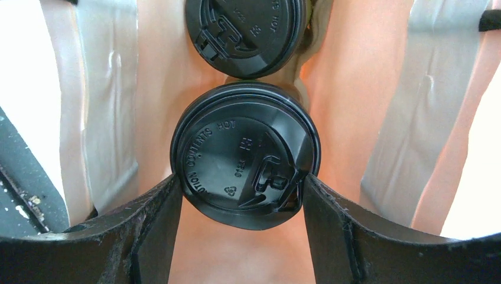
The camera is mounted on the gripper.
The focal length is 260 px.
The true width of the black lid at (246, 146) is 7.3 cm.
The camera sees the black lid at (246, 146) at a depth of 13.6 cm.
